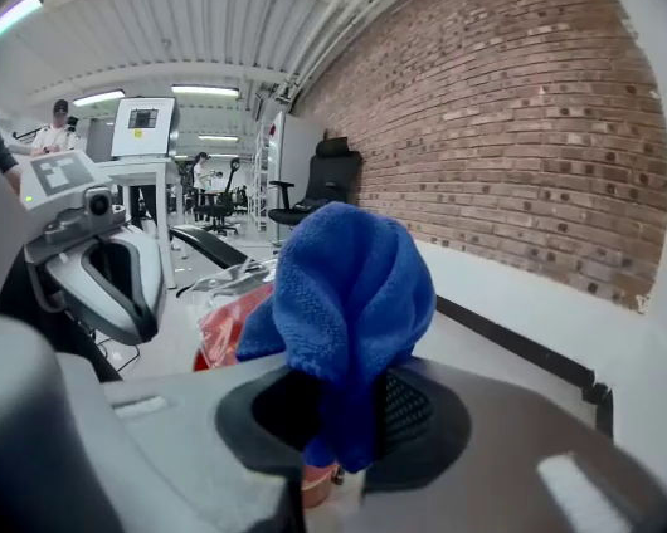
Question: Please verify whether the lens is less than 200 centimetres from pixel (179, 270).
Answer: Yes.

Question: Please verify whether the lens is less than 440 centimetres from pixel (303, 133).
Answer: Yes.

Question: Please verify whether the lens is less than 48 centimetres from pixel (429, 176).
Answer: No.

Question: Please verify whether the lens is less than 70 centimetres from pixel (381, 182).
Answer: No.

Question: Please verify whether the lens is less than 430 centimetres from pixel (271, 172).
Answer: Yes.

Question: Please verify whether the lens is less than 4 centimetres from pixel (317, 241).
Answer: No.

